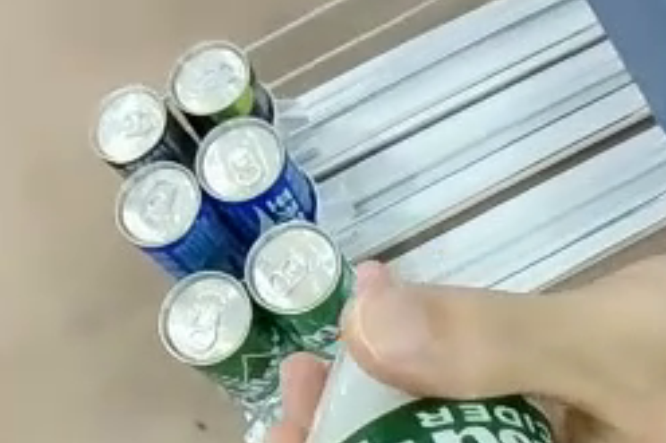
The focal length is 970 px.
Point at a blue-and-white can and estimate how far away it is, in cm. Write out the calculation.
Pixel: (248, 170)
Opposite edges: (216, 206), (289, 156)
Apparent size = sqrt((289 - 216)^2 + (206 - 156)^2) = 88 px
Actual size ≈ 4.9 cm
Depth = focal length * actual size / apparent size = 970 * 4.9 / 88 = 54.0 cm
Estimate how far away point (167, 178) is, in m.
0.532
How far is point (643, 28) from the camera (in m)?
0.384
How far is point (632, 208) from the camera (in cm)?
62.8
